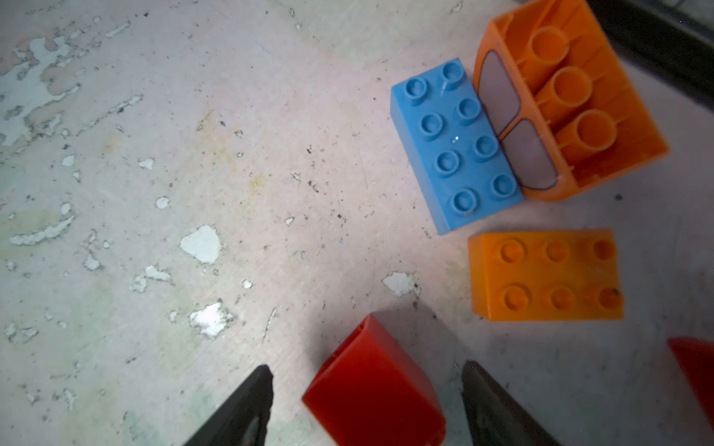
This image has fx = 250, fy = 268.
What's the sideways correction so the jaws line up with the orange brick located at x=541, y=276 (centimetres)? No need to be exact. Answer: right: 7 centimetres
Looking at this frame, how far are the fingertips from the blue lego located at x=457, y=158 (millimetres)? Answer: 86 millimetres
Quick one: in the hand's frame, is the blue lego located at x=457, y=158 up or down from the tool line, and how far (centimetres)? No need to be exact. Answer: up: 7 centimetres
